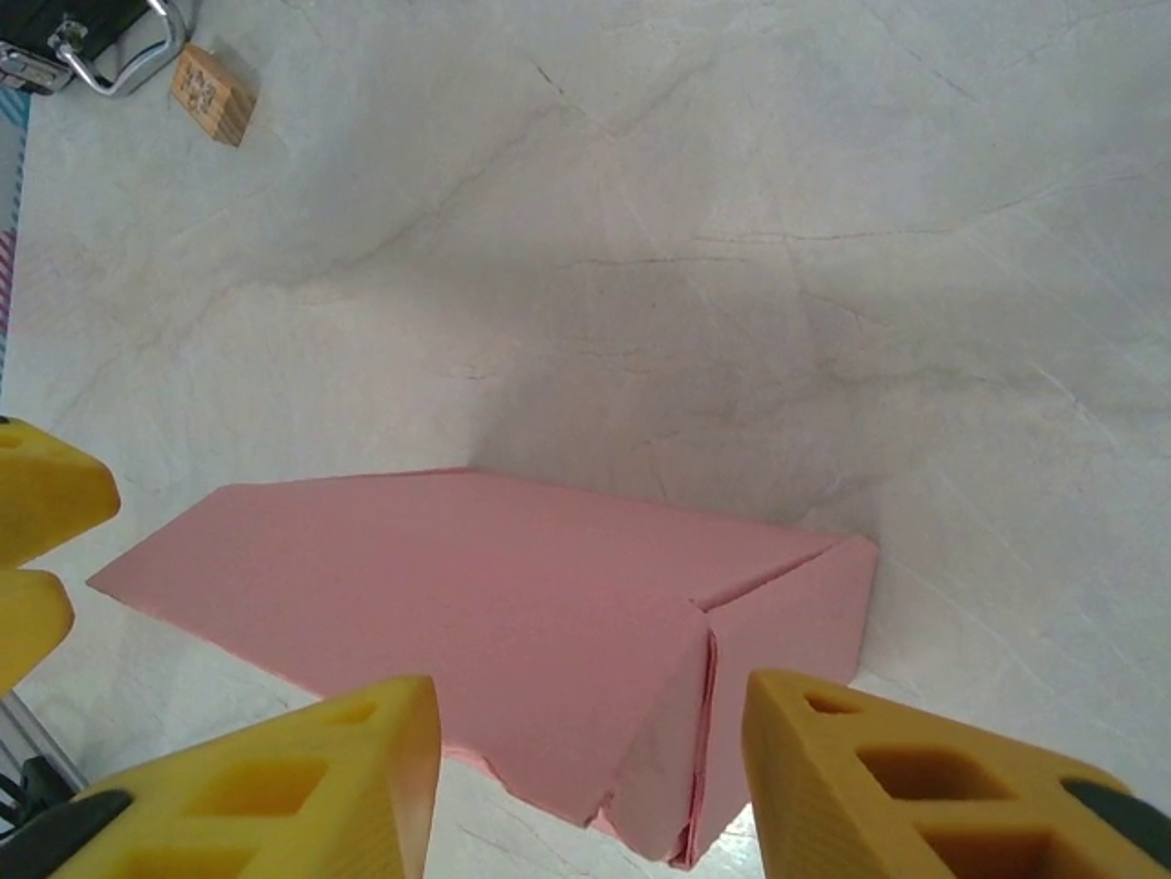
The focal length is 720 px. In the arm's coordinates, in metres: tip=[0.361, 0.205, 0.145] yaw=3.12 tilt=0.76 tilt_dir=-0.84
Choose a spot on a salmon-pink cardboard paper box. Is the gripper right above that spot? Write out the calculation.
Salmon-pink cardboard paper box: pixel (591, 630)
Where the gripper would land: (663, 676)
Gap right in the image ≈ -0.016 m
Gap up in the image ≈ 0.005 m
Image right, in the arm's axes = (cos(yaw), sin(yaw)) = (cos(3.12), sin(3.12)) = (-1.000, 0.022)
Image up, in the arm's axes = (-sin(yaw), cos(yaw)) = (-0.022, -1.000)
Move = gap right × image right + gap up × image up = -0.016 × (-1.000, 0.022) + 0.005 × (-0.022, -1.000) = (0.016, -0.005) m
Target = tip + move = (0.361, 0.205) + (0.016, -0.005) = (0.377, 0.200) m
Distance to move = √(0.016² + (-0.005)²) = 0.017 m
Lined up (within 0.02 m)? 0.017 < 0.02, so yes
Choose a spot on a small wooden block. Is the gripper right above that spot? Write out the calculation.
Small wooden block: pixel (216, 99)
Where the gripper would land: (663, 676)
Gap right in the image ≈ -0.298 m
Gap up in the image ≈ 0.232 m
Image right, in the arm's axes = (cos(yaw), sin(yaw)) = (cos(3.12), sin(3.12)) = (-1.000, 0.022)
Image up, in the arm's axes = (-sin(yaw), cos(yaw)) = (-0.022, -1.000)
Move = gap right × image right + gap up × image up = -0.298 × (-1.000, 0.022) + 0.232 × (-0.022, -1.000) = (0.293, -0.239) m
Target = tip + move = (0.361, 0.205) + (0.293, -0.239) = (0.654, -0.034) m
Distance to move = √(0.293² + (-0.239)²) = 0.378 m
Lined up (within 0.02 m)? 0.378 ≥ 0.02, so no
